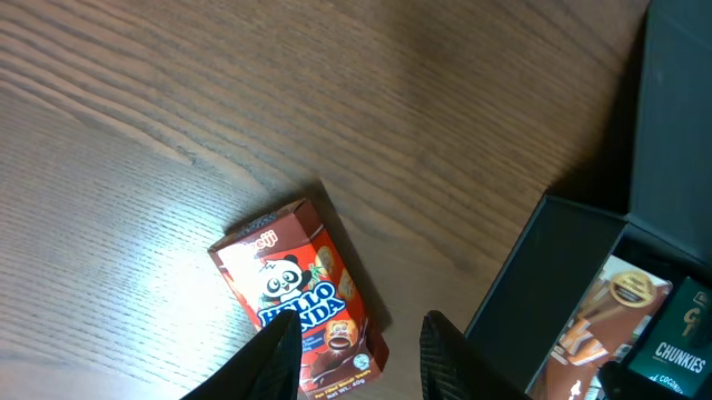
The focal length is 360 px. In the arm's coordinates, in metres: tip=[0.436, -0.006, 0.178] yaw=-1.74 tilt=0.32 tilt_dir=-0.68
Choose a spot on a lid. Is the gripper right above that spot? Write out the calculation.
Lid: at (671, 192)
Where the gripper would land: (318, 201)
Error right in the picture ≈ 0.229 m
Error up in the picture ≈ 0.014 m
Picture right, in the arm's axes = (cos(yaw), sin(yaw)) = (cos(-1.74), sin(-1.74)) = (-0.168, -0.986)
Picture up, in the arm's axes = (-sin(yaw), cos(yaw)) = (0.986, -0.168)
Move = error right × picture right + error up × picture up = 0.229 × (-0.168, -0.986) + 0.014 × (0.986, -0.168) = (-0.025, -0.228) m
Goal = tip + move = (0.436, -0.006) + (-0.025, -0.228) = (0.411, -0.234) m
Length of the move = √((-0.025)² + (-0.228)²) = 0.229 m
Lined up (within 0.02 m)? 0.229 ≥ 0.02, so no
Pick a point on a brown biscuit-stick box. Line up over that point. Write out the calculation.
Brown biscuit-stick box: at (278, 259)
Where the gripper would land: (318, 201)
Error right in the picture ≈ -0.029 m
Error up in the picture ≈ -0.031 m
Picture right, in the arm's axes = (cos(yaw), sin(yaw)) = (cos(-1.74), sin(-1.74)) = (-0.168, -0.986)
Picture up, in the arm's axes = (-sin(yaw), cos(yaw)) = (0.986, -0.168)
Move = error right × picture right + error up × picture up = -0.029 × (-0.168, -0.986) + (-0.031) × (0.986, -0.168) = (-0.026, 0.034) m
Goal = tip + move = (0.436, -0.006) + (-0.026, 0.034) = (0.410, 0.028) m
Length of the move = √((-0.026)² + 0.034²) = 0.043 m
Lined up to begin with (within 0.02 m)? 0.043 ≥ 0.02, so no
